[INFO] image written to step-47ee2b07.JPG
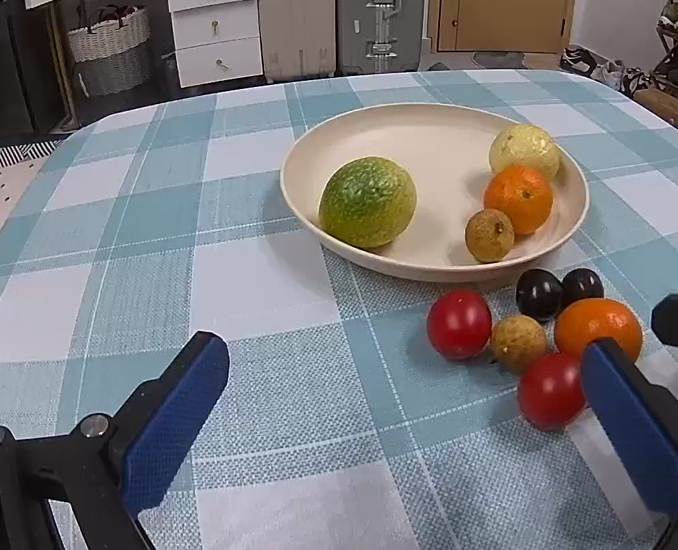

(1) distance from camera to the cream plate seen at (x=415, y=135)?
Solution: ~0.342 m.
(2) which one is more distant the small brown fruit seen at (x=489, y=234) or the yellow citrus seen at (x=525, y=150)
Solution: The yellow citrus.
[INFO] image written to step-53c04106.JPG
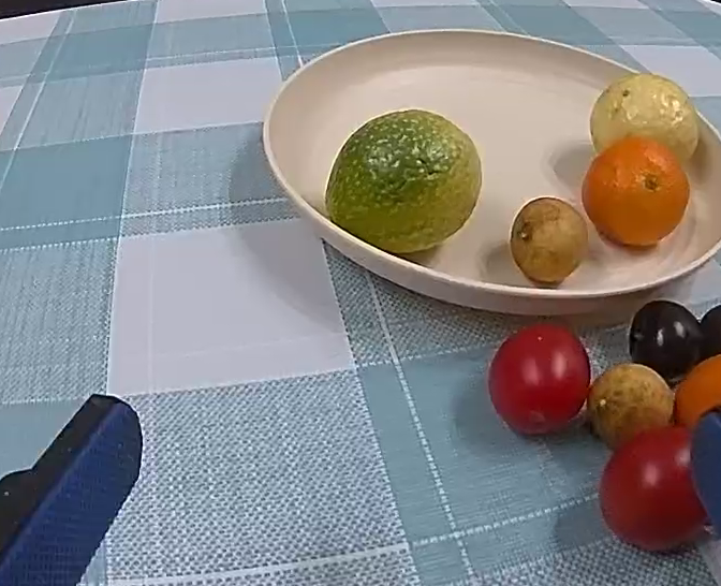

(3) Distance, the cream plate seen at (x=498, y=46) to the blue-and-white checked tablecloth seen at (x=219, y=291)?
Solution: ~0.218 m.
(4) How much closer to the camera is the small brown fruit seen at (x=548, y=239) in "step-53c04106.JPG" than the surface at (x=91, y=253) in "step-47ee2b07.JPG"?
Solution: 0.046 m.
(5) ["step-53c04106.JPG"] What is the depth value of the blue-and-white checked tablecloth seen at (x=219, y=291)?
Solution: ~0.236 m.
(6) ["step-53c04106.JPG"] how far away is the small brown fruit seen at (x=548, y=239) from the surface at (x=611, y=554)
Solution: ~0.107 m.
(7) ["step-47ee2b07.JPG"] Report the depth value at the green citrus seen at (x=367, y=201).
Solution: ~0.217 m.
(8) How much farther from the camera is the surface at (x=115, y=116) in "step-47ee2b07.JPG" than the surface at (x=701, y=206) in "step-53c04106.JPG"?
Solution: 0.199 m.
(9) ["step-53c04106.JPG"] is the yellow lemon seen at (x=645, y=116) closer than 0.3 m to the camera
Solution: Yes.
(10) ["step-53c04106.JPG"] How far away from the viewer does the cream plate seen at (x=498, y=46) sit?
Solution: ~0.346 m.
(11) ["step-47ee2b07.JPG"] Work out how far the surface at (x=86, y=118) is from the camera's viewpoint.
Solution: ~1.577 m.
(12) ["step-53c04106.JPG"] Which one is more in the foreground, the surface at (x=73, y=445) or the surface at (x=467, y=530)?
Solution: The surface at (x=73, y=445).
